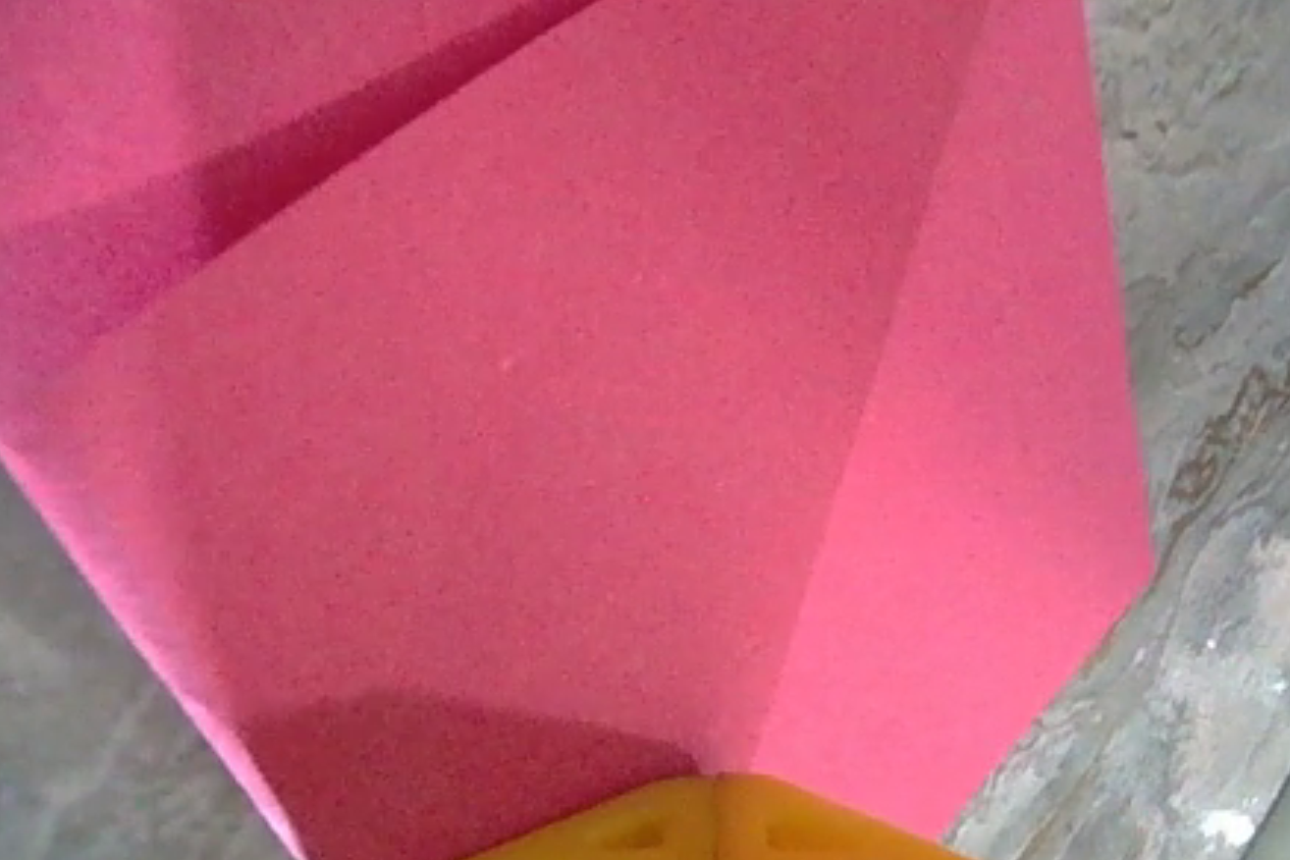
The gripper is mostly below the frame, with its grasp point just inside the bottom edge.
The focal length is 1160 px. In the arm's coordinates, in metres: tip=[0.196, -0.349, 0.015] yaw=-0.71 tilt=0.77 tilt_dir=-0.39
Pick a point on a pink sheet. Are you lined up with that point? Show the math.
Pink sheet: pixel (478, 175)
Spot straight below the gripper: (700, 840)
Gap right in the image ≈ -0.019 m
Gap up in the image ≈ 0.053 m
Image right, in the arm's axes = (cos(yaw), sin(yaw)) = (cos(-0.71), sin(-0.71)) = (0.758, -0.652)
Image up, in the arm's axes = (-sin(yaw), cos(yaw)) = (0.652, 0.758)
Move = gap right × image right + gap up × image up = -0.019 × (0.758, -0.652) + 0.053 × (0.652, 0.758) = (0.020, 0.053) m
New position = tip + move = (0.196, -0.349) + (0.020, 0.053) = (0.216, -0.296) m
Length of the move = √(0.020² + 0.053²) = 0.057 m
Lined up (within 0.02 m)? 0.057 ≥ 0.02, so no
